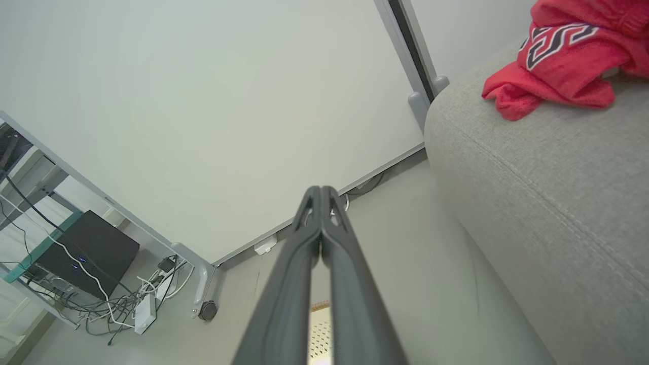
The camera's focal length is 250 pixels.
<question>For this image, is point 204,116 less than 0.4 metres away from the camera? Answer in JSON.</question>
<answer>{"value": false}</answer>
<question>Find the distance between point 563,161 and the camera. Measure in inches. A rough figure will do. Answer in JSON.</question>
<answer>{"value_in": 8}</answer>
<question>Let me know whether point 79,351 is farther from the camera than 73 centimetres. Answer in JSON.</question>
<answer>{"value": true}</answer>
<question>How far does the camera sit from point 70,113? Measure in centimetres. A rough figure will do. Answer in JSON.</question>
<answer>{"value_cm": 64}</answer>
